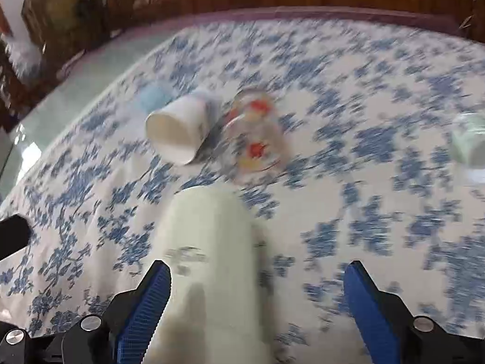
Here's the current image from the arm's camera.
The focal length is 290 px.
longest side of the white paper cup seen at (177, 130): 92 millimeters
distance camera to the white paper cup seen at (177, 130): 303 millimeters
